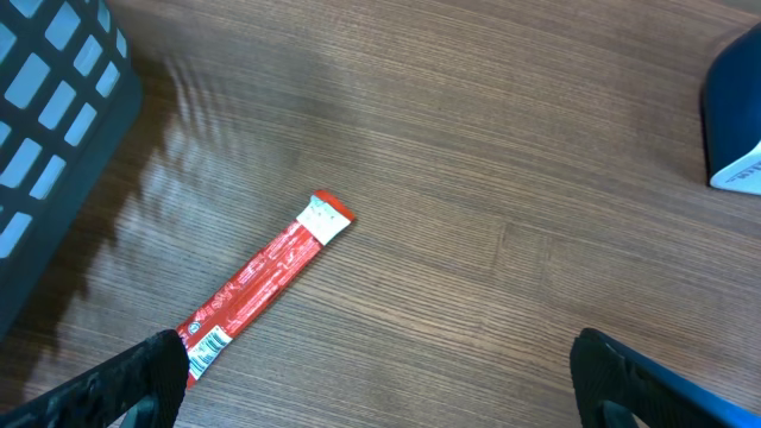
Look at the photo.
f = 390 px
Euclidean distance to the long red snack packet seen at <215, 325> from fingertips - 18.5 centimetres.
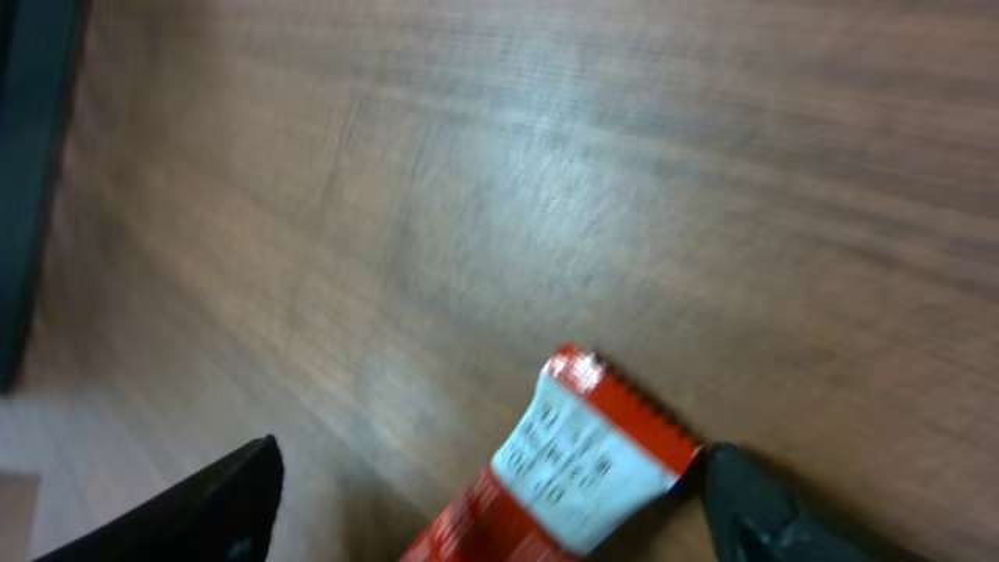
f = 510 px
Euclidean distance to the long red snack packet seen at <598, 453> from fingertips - 2.2 centimetres.
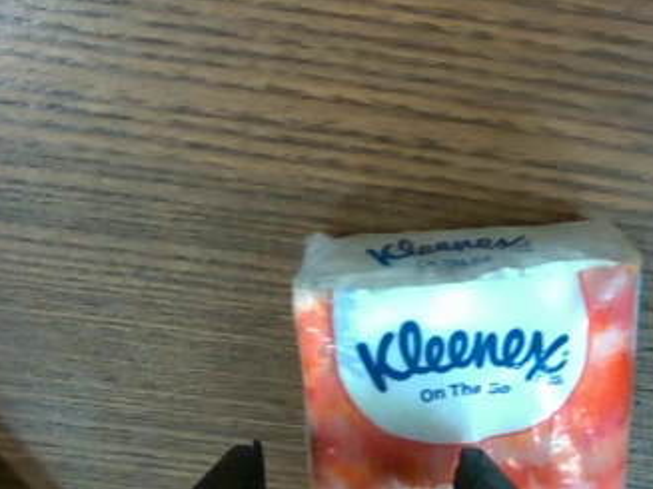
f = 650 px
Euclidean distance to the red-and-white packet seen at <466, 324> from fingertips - 2.8 centimetres.
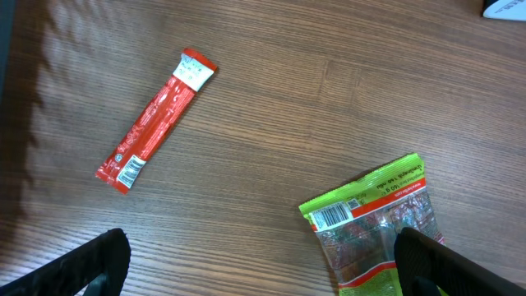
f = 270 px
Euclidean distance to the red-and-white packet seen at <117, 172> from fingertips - 21.0 centimetres.
